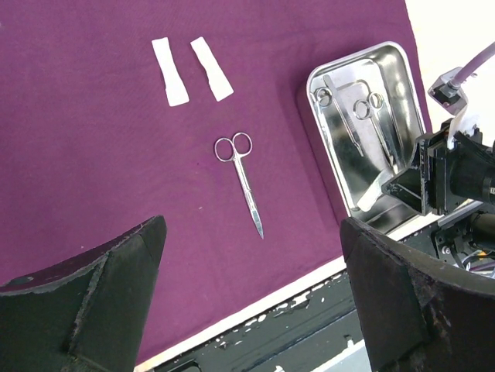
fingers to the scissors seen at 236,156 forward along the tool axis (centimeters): 19
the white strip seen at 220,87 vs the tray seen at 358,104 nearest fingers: white strip
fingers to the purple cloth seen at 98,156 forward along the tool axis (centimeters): 15
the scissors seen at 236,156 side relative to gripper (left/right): left
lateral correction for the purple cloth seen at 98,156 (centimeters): left 17
